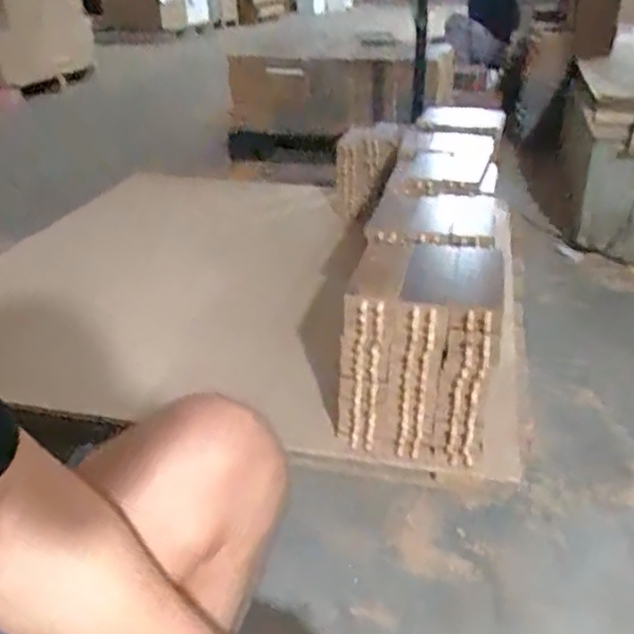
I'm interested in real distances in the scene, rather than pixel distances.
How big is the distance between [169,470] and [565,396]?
98.8 centimetres

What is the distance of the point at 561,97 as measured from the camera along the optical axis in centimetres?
196.0

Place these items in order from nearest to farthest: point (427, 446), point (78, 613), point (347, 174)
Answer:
point (78, 613), point (427, 446), point (347, 174)

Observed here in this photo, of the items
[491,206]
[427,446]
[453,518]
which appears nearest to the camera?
[427,446]

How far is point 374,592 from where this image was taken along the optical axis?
0.88m

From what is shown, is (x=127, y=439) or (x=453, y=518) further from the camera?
(x=453, y=518)

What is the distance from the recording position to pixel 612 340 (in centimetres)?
149.1

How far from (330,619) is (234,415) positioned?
19.42 inches

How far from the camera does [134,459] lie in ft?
1.54

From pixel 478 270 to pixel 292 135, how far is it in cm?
179.1

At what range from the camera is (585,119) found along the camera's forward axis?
1.87 m

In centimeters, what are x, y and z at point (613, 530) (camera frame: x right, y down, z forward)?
(45.6, 32.7, 97.4)

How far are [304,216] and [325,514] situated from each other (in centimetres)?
121.6

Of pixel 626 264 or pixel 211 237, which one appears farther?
pixel 211 237

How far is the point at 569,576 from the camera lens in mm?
904

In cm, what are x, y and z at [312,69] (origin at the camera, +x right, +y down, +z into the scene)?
(-1.6, -92.1, 236.7)

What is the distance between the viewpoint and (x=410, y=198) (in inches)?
46.01

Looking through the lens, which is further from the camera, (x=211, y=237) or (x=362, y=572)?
(x=211, y=237)

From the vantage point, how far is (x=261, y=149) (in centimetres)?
266.1

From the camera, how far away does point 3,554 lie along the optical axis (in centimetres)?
34.8

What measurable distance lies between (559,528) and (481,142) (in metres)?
0.84

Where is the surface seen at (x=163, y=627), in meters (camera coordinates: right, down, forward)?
(-0.094, 0.191, 0.397)

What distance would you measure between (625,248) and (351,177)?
787 millimetres
